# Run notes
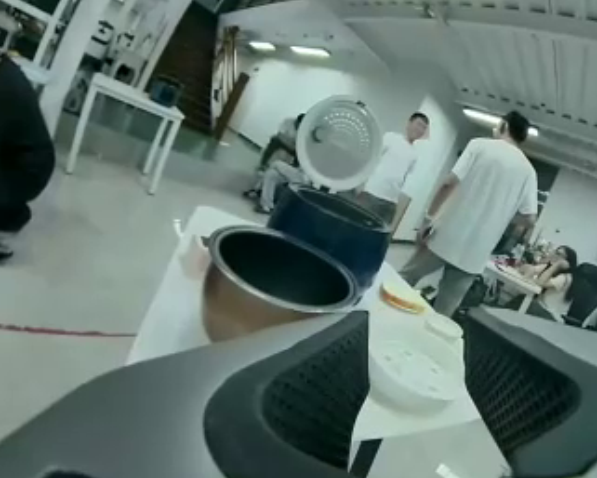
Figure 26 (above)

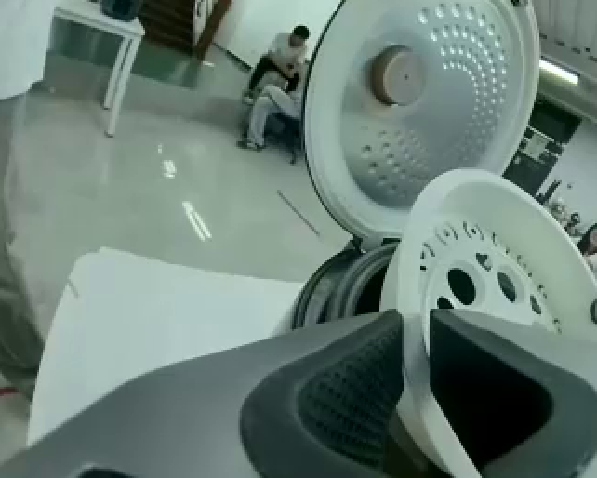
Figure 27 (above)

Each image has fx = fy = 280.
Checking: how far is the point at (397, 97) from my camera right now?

17.5 cm or so.

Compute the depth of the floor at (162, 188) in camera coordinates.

Around 186.1 cm.

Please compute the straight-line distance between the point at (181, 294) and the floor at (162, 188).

About 166.4 cm apart.

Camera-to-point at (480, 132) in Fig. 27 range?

The camera is 23.9 cm from the point at (480, 132) in Fig. 27.

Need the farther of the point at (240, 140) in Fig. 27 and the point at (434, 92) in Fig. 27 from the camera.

The point at (240, 140) in Fig. 27, by depth.

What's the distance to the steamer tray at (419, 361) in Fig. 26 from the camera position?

54.1 cm, roughly.

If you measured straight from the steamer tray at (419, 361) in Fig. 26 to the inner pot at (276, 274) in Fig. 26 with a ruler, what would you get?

About 33.4 cm, straight-line.

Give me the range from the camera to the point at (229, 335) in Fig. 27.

I'd say 38.4 cm.

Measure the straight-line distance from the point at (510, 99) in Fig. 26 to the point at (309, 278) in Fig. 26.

The distance is about 416.9 cm.

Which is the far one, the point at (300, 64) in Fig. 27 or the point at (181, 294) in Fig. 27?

The point at (300, 64) in Fig. 27, it's more distant.

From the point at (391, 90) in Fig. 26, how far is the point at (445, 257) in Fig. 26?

About 326.8 cm, straight-line.

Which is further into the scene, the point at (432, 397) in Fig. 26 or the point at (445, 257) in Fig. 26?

The point at (445, 257) in Fig. 26 is the more distant one.

